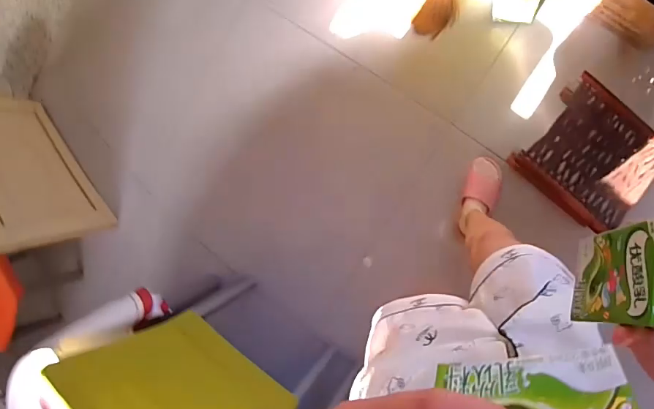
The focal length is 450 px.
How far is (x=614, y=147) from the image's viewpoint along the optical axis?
33.92 inches

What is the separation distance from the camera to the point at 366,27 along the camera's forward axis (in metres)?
1.308

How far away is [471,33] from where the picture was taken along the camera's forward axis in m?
1.173

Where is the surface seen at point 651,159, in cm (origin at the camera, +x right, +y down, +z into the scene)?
(72.8, -9.1, 82.0)

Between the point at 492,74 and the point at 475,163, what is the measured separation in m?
0.266

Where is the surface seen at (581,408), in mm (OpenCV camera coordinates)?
(72, 64, 108)

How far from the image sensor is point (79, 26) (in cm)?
173.2

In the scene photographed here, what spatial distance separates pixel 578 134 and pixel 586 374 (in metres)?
0.916

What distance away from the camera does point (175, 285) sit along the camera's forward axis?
1.628m

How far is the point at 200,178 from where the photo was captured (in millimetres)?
1603

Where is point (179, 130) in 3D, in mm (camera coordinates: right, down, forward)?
(-573, -270, 1646)

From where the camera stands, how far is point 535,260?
0.587 m

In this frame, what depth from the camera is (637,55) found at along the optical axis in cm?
101.1

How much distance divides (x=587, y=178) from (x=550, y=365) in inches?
35.75

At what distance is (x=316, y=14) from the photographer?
54.44 inches
